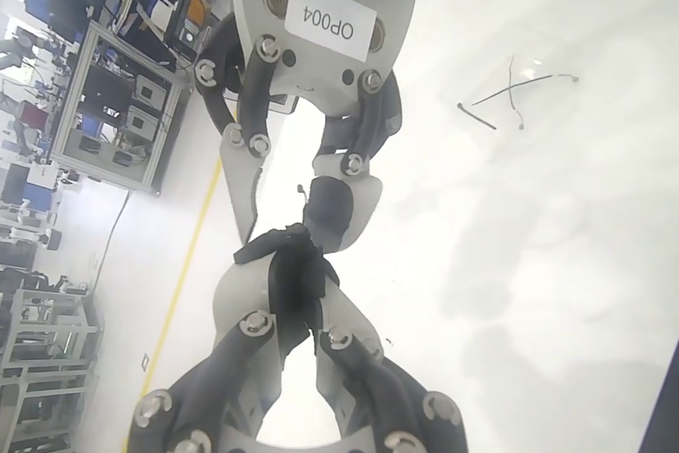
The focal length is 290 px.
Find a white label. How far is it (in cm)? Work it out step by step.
Location: (322, 16)
Endpoints: (288, 1), (371, 35)
Size in pixels = sqrt((371 - 288)**2 + (35 - 1)**2) = 90 px
Real size ~ 3.5 cm
Distance = focal length * real size / size in pixels = 290 * 3.5 / 90 = 11.3 cm
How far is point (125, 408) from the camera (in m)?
2.61
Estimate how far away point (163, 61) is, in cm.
279.7
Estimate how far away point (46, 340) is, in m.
3.39
